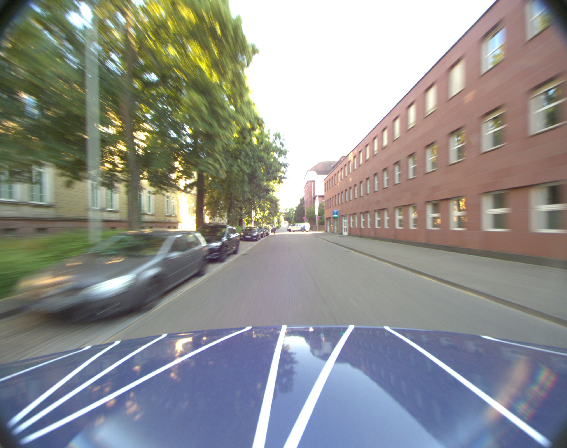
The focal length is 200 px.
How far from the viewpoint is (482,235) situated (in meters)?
7.83

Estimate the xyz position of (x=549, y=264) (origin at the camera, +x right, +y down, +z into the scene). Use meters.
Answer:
(7.82, 1.14, 5.88)

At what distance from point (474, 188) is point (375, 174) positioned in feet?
29.2

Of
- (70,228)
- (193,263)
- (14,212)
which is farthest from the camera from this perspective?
(70,228)

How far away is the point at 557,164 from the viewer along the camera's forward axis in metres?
5.63

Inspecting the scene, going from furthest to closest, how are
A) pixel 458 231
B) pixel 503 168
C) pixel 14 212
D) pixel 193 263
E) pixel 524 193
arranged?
pixel 14 212 > pixel 458 231 > pixel 503 168 > pixel 524 193 > pixel 193 263

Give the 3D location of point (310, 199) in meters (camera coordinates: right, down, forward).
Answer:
(7.97, -8.07, 60.39)

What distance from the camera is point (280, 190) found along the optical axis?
39.6m

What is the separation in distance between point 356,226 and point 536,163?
15.3m

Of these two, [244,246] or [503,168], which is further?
[244,246]

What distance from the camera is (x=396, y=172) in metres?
13.7

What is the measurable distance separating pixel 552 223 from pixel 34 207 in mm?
27856

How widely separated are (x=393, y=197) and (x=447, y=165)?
4.57 m

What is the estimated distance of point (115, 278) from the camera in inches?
133

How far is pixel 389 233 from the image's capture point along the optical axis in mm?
14500

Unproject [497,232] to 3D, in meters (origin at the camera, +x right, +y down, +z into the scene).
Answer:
(8.22, 0.24, 7.70)

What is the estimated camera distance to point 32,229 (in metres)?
14.4

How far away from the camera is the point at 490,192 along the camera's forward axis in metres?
7.45

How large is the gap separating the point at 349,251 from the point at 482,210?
6195 millimetres

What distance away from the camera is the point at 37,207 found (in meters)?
14.8

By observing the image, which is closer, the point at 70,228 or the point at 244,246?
the point at 244,246

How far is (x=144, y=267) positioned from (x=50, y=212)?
19.7 m

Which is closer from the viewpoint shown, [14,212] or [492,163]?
[492,163]
